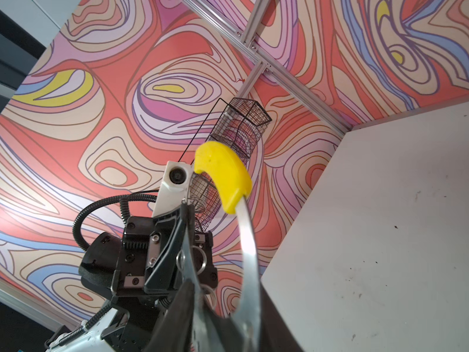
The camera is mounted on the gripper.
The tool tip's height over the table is 33 cm.
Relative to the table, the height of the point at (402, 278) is 0 cm.
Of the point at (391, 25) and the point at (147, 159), the point at (391, 25) is lower.
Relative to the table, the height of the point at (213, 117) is 41 cm.
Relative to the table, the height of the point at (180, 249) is 34 cm.
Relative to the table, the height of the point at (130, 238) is 38 cm.
